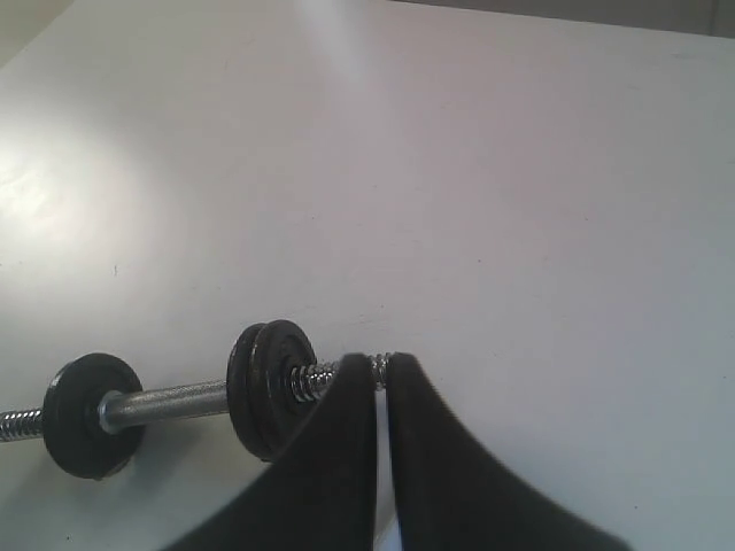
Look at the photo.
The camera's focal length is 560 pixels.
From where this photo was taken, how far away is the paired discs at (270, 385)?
approx. 13.7 inches
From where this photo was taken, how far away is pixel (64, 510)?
approx. 17.6 inches
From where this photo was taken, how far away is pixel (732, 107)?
approx. 18.7 inches
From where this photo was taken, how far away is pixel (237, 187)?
approx. 23.8 inches
